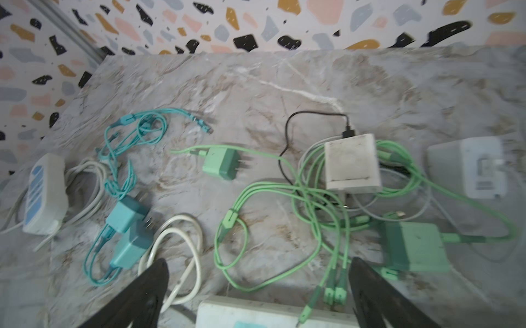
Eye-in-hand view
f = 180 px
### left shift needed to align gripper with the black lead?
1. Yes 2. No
2

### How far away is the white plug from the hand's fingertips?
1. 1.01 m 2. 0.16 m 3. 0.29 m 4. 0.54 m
2

